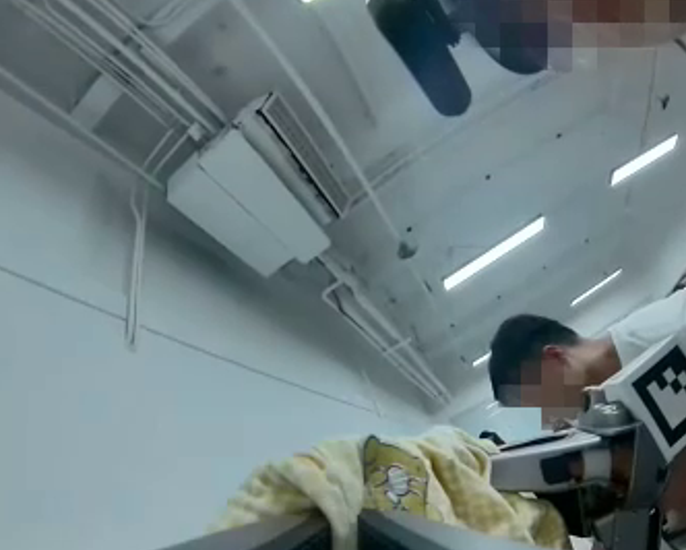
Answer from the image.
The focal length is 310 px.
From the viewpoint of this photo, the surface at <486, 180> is 331.7 cm away.
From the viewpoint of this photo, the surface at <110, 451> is 67.8 cm away.
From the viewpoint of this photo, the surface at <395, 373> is 468.6 cm away.
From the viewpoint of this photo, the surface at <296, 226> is 196.7 cm away.
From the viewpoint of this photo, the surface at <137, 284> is 118.1 cm away.
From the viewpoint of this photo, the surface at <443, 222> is 355.6 cm away.
